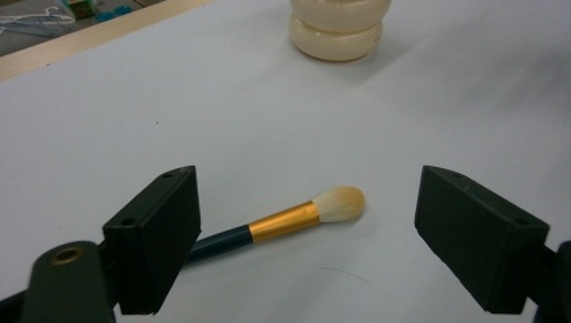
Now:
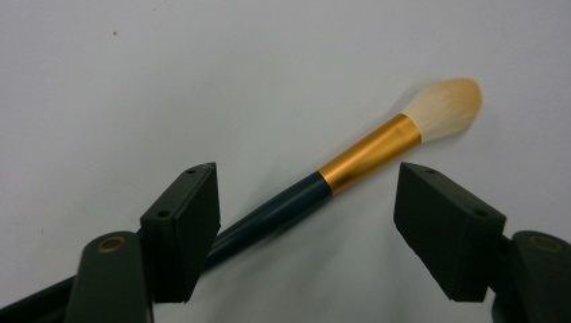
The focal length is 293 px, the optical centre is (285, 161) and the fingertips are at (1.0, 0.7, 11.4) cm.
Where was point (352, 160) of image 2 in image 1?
[271, 222]
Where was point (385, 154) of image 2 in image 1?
[294, 223]
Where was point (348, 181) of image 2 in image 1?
[265, 235]
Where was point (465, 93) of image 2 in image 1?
[348, 194]
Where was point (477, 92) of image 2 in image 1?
[361, 197]
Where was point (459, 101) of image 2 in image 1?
[344, 198]
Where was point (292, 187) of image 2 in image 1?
[227, 231]
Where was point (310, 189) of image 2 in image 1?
[238, 233]
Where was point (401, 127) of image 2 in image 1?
[308, 209]
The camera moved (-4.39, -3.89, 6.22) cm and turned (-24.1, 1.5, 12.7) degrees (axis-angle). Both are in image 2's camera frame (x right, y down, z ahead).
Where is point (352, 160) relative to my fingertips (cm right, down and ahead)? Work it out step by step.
Match in image 1: (271, 222)
Lens distortion: small
With the camera's turn undone = (271, 222) rotated by (24.1, -1.5, -12.7) degrees = (263, 100)
Shift in x = 263 - 352 = -89 px
Pixels from centre = 263 - 285 = -22 px
Depth = (focal length * move right - pixels from centre * move ahead) / shift = (293 * (-4.39) - (-22) * 6.22) / (-89) = (-1286.27 - (-136.84)) / (-89) = -1149.43 / (-89) = 12.9 cm
Right of the camera = (x - centre x) * depth / focal length = (352 - 285) * 12.9 / 293 = 2.9 cm
Down from the camera = (y - centre y) * depth / focal length = (160 - 161) * 12.9 / 293 = 0.0 cm
From the fingertips = (right, down, depth) - fingertips = (2.9, 0.0, 12.9) - (1.0, 0.7, 11.4) = (1.9, -0.7, 1.5) cm
Between the fingers? no
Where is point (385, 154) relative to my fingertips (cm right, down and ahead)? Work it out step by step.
Match in image 1: (294, 223)
Lens distortion: small
With the camera's turn undone = (294, 223) rotated by (24.1, -1.5, -12.7) degrees = (286, 96)
Shift in x = 286 - 385 = -99 px
Pixels from centre = 286 - 285 = 1 px
Depth = (focal length * move right - pixels from centre * move ahead) / shift = (293 * (-4.39) - 1 * 6.22) / (-99) = (-1286.27 - 6.22) / (-99) = -1292.49 / (-99) = 13.1 cm
Right of the camera = (x - centre x) * depth / focal length = (385 - 285) * 13.1 / 293 = 4.5 cm
Down from the camera = (y - centre y) * depth / focal length = (154 - 161) * 13.1 / 293 = -0.3 cm
From the fingertips = (right, down, depth) - fingertips = (4.5, -0.3, 13.1) - (1.0, 0.7, 11.4) = (3.5, -1.0, 1.7) cm
Between the fingers? no
